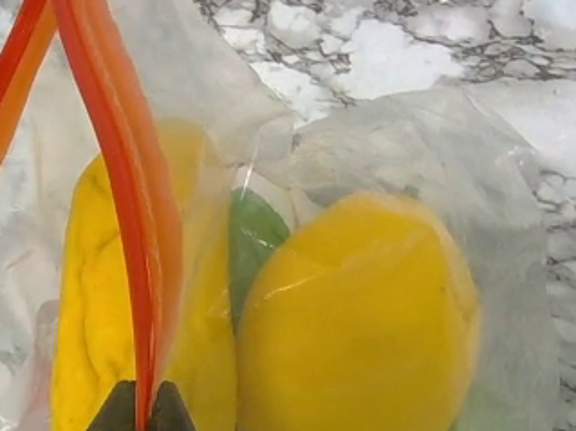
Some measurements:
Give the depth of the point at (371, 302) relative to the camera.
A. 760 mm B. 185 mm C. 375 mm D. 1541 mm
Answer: B.
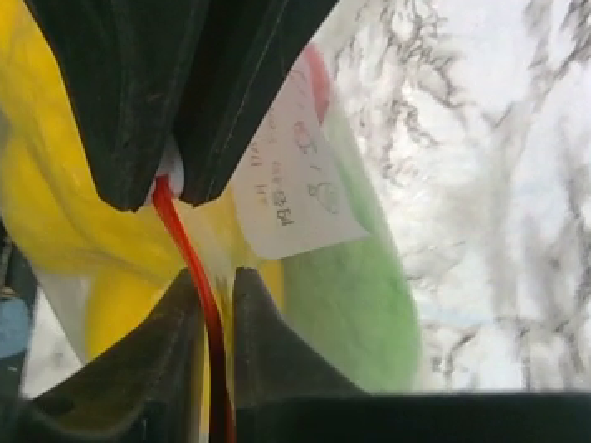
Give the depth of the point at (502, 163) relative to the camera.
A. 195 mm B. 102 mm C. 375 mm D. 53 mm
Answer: C.
